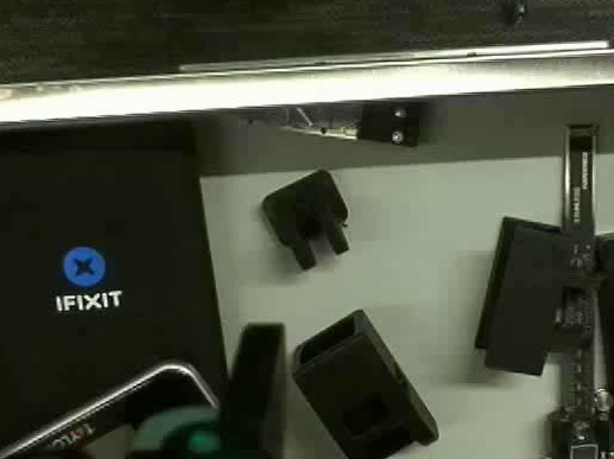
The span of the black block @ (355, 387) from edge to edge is 4.9 cm.
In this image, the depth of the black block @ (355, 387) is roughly 45.0 cm.
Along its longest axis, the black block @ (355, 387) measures 7.4 cm.
